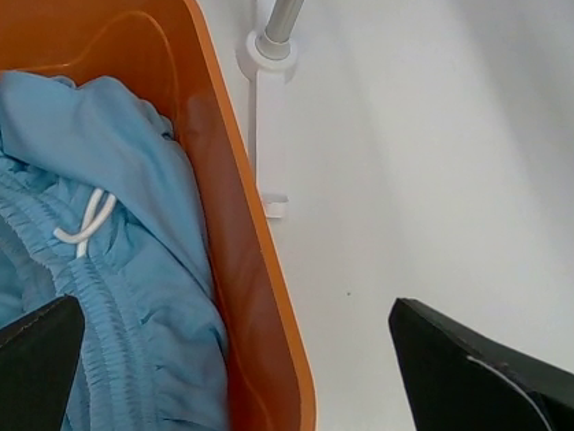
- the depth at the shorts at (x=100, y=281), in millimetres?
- Around 340 millimetres
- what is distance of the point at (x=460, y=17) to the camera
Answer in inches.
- Around 26 inches
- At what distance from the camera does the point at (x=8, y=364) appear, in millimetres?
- Around 97 millimetres
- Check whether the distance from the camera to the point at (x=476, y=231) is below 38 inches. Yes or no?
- Yes
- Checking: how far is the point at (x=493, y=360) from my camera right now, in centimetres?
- Around 10 centimetres
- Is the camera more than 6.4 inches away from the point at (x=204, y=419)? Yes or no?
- Yes
